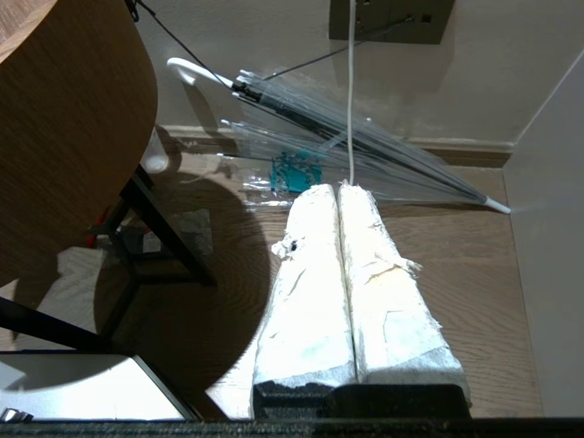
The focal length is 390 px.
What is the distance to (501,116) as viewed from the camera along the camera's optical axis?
715mm

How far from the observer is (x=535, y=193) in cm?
69.0

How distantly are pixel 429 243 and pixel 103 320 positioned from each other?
648mm

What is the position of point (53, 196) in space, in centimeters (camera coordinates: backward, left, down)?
(-29.2, 17.7, -1.6)

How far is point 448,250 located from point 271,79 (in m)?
0.472

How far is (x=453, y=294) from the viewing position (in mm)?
738

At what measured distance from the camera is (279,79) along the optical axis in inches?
26.61

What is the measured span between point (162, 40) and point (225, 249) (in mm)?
385

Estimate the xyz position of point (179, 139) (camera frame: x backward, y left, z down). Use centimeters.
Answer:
(-85.9, 24.5, -17.4)

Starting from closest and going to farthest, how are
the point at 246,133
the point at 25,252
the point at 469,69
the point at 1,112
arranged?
the point at 1,112 < the point at 25,252 < the point at 469,69 < the point at 246,133

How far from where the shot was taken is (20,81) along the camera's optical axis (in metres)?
0.232

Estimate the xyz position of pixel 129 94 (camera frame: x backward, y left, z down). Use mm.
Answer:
(-339, 140, -107)

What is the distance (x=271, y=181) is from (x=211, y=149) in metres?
0.157

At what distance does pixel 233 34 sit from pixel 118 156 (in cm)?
35.3

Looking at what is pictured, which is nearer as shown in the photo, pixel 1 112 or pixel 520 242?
pixel 1 112

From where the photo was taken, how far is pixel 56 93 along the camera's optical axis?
0.844ft

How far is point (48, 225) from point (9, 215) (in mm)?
32

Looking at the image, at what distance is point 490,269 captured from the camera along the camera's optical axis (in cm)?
75.0

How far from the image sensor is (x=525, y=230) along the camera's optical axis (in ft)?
2.362

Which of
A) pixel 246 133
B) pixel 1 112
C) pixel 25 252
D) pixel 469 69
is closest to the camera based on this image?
pixel 1 112

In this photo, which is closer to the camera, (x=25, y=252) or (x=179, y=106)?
(x=25, y=252)

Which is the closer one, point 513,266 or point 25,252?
point 25,252

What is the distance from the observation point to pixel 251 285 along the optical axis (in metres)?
0.746
